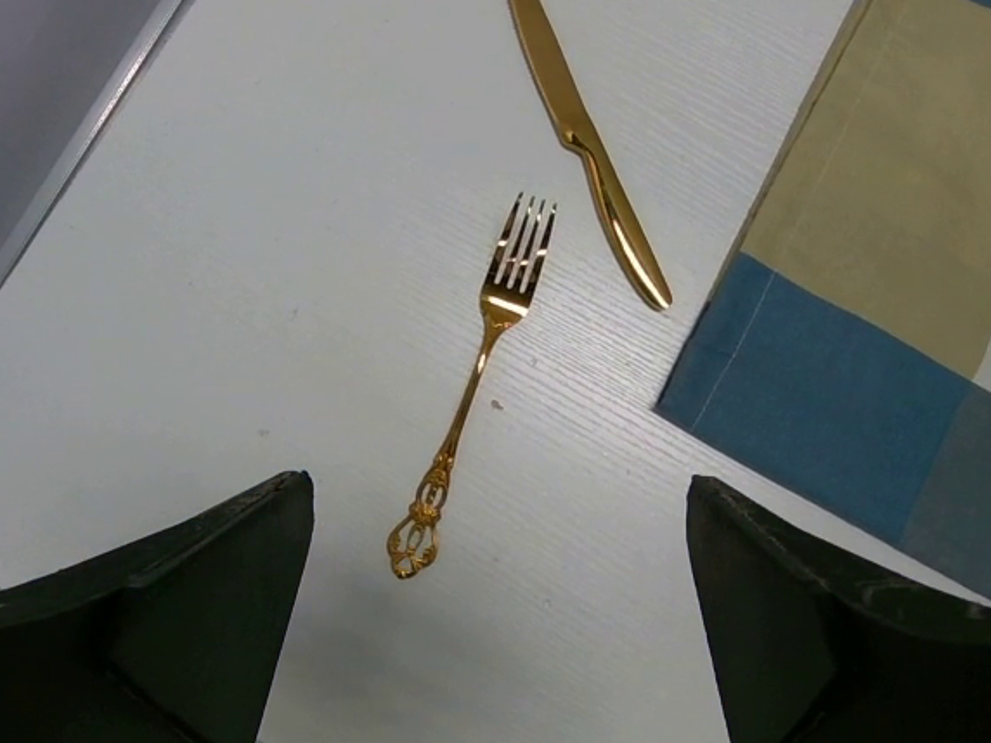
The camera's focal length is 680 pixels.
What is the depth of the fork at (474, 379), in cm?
35.7
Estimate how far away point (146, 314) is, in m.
0.351
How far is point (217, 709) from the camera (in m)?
0.105
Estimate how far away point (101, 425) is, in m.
0.347
